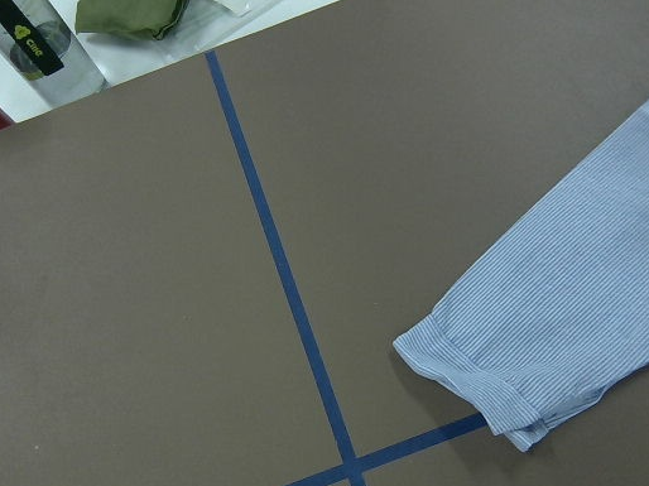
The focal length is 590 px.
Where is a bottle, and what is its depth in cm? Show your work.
Location: (11, 11)
Opposite edges: (2, 53), (52, 6)
Size in the image = sqrt((52 - 2)^2 + (53 - 6)^2) = 69 px
True size: about 6.3 cm
Depth = focal length * true size / size in the image = 590 * 6.3 / 69 = 53.9 cm
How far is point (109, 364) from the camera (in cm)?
45.2
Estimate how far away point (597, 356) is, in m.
0.402
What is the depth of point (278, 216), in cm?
48.0
